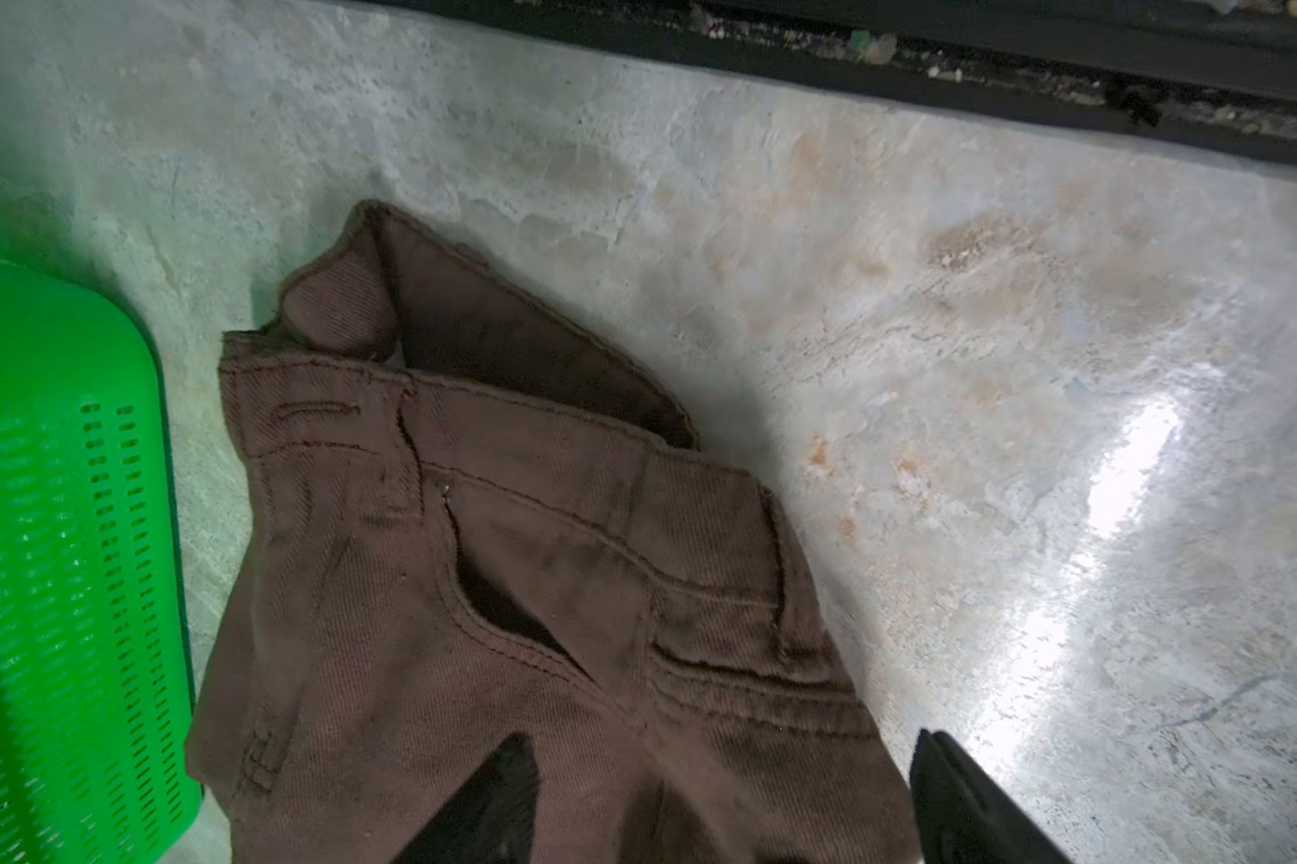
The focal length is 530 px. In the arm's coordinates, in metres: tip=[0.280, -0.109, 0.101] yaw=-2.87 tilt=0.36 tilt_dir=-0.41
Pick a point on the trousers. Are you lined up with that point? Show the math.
Trousers: at (512, 564)
Spot straight below the gripper: (766, 626)
Error right in the picture ≈ -0.097 m
Error up in the picture ≈ -0.007 m, after correcting for the viewing angle (in raw pixels, the point is above the landing spot)
Picture right, in the arm's axes = (cos(yaw), sin(yaw)) = (cos(-2.87), sin(-2.87)) = (-0.963, -0.268)
Picture up, in the arm's axes = (-sin(yaw), cos(yaw)) = (0.268, -0.963)
Move = error right × picture right + error up × picture up = -0.097 × (-0.963, -0.268) + (-0.007) × (0.268, -0.963) = (0.092, 0.033) m
New position = tip + move = (0.280, -0.109) + (0.092, 0.033) = (0.372, -0.076) m
Distance to move = √(0.092² + 0.033²) = 0.098 m
Lined up (within 0.02 m)? 0.098 ≥ 0.02, so no
